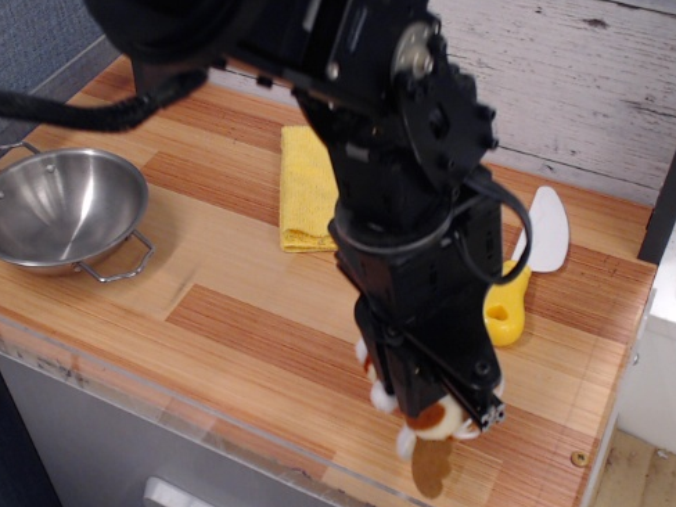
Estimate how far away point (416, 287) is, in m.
0.291
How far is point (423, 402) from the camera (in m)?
0.331
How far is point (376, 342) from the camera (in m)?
0.335
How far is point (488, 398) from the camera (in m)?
0.291
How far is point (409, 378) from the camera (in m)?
0.315
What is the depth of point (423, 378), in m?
0.317
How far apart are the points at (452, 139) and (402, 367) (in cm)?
10.2
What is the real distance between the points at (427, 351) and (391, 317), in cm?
1.9
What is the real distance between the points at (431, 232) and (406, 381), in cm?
7.6
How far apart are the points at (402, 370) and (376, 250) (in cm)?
6.8
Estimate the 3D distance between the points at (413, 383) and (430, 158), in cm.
10.6
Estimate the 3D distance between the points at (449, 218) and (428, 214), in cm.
0.7
